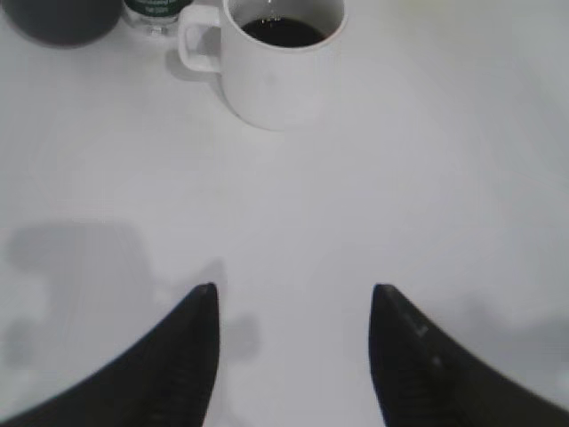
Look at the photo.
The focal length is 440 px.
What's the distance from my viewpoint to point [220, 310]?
28.8 centimetres
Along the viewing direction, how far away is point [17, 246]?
29.3 centimetres
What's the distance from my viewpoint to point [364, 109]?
36.2 centimetres
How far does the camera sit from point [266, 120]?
33.5 centimetres
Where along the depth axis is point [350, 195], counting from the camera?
32.9 centimetres
